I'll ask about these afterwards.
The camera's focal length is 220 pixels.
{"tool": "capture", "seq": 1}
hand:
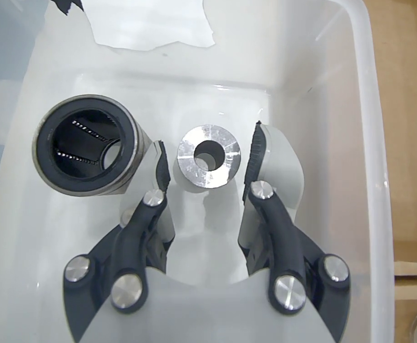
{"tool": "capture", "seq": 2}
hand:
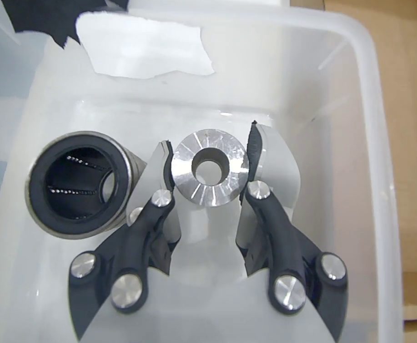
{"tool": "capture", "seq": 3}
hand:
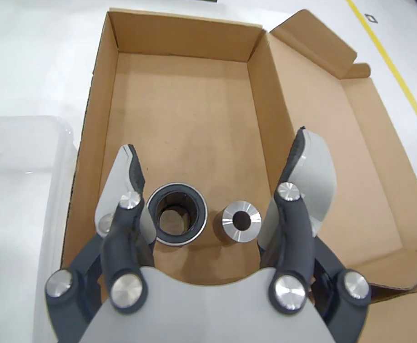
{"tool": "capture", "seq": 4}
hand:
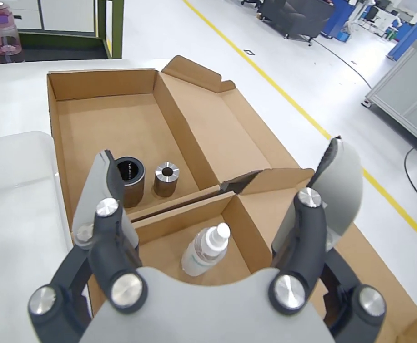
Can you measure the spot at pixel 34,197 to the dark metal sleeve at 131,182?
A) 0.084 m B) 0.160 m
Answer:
B)
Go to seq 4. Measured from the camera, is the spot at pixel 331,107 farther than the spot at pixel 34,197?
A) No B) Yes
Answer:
B)
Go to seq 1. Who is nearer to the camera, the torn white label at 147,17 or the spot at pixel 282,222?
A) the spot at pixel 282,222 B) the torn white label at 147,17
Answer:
A)
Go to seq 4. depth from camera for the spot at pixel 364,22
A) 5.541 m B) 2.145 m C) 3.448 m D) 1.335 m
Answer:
A)
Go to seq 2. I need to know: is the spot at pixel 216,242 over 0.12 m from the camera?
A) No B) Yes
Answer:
B)
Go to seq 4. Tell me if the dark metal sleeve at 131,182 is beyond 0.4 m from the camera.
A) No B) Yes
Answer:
A)
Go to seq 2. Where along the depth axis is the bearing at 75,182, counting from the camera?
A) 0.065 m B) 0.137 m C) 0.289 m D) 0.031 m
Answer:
B)
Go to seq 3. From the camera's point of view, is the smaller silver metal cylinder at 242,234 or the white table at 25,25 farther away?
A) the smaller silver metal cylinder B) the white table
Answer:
B)
